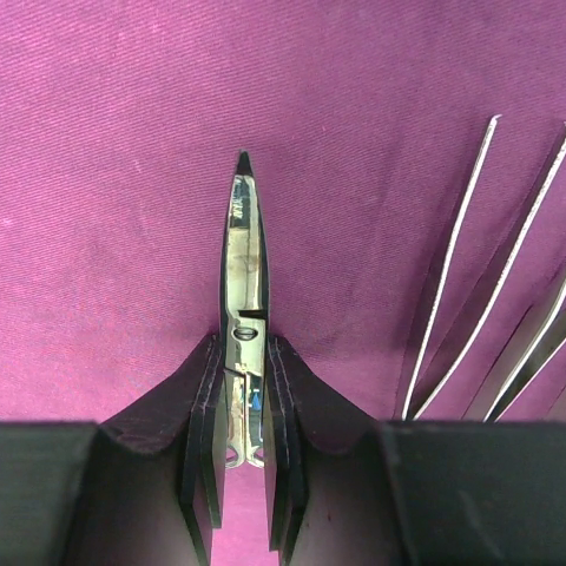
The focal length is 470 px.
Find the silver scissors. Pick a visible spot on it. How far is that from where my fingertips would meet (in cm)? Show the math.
Where the fingertips would meet: pixel (237, 340), depth ~ 14.9 cm
Silver scissors: pixel (244, 289), depth ~ 12.4 cm
Forward = object depth - fingertip depth = 12.4 - 14.9 = -2.5 cm
Right of the fingertips ~ 0.2 cm
Down from the fingertips ~ -1.7 cm
Distance = sqrt(forward**2 + right**2 + down**2) = sqrt((-2.5)**2 + 0.2**2 + (-1.7)**2) = 3.0 cm
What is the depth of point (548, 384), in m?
0.151
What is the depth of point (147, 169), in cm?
11.2
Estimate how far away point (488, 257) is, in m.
0.123
